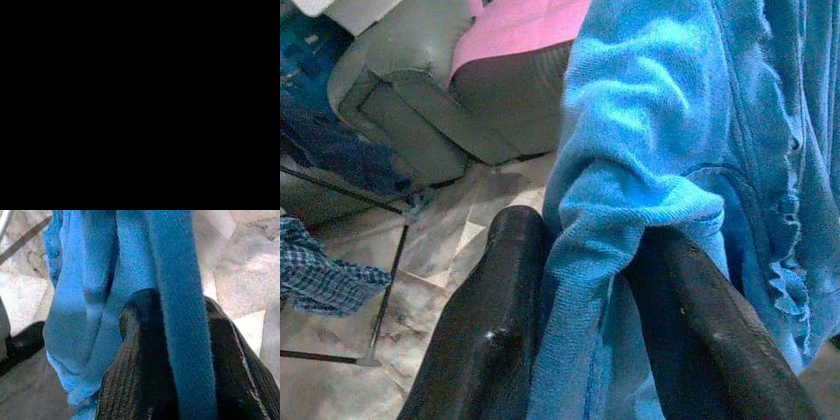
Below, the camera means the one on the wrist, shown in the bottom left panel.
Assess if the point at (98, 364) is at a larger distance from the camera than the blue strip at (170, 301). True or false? true
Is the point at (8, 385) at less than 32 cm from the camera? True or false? false
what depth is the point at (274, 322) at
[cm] roughly 88.5 cm
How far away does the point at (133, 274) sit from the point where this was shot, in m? roughly 0.096 m
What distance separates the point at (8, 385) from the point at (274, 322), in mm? roughly 727 mm
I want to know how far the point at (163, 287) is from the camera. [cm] roughly 6.5 cm
